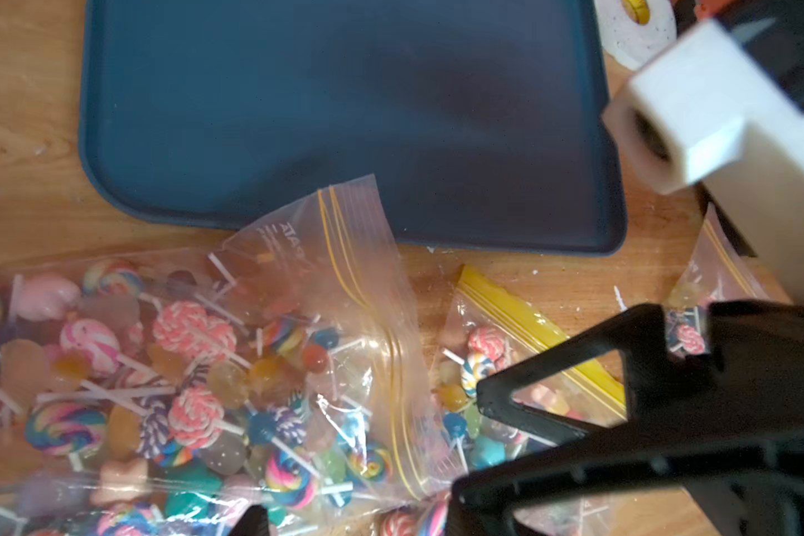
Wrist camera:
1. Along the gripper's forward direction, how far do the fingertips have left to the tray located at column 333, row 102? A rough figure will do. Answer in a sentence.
In the pointing direction, the distance still to close between the jaws and the tray located at column 333, row 102 is 21 centimetres.
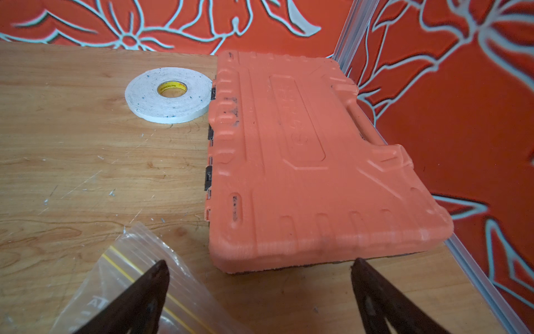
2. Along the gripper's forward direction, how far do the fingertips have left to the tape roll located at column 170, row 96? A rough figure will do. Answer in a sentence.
In the pointing direction, the distance still to close between the jaws and the tape roll located at column 170, row 96 is 24 centimetres.
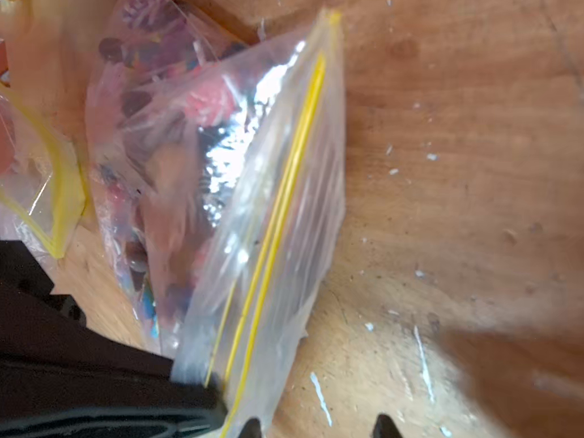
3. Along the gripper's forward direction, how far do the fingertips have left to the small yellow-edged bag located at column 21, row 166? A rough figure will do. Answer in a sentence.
In the pointing direction, the distance still to close between the jaws and the small yellow-edged bag located at column 21, row 166 is 24 centimetres.
